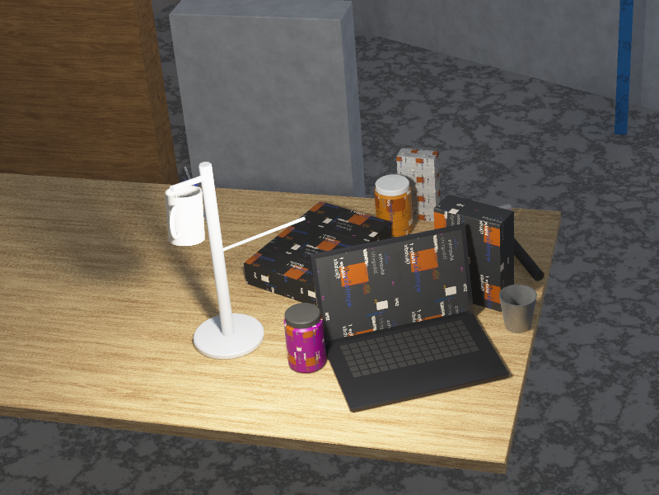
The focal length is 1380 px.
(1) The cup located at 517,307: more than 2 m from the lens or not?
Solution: yes
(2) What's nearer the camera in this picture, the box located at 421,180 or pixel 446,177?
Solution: the box located at 421,180
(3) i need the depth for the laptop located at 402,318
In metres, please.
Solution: 2.85 m
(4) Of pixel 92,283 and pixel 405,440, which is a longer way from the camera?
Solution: pixel 92,283
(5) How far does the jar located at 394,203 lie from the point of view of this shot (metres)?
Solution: 3.12 m
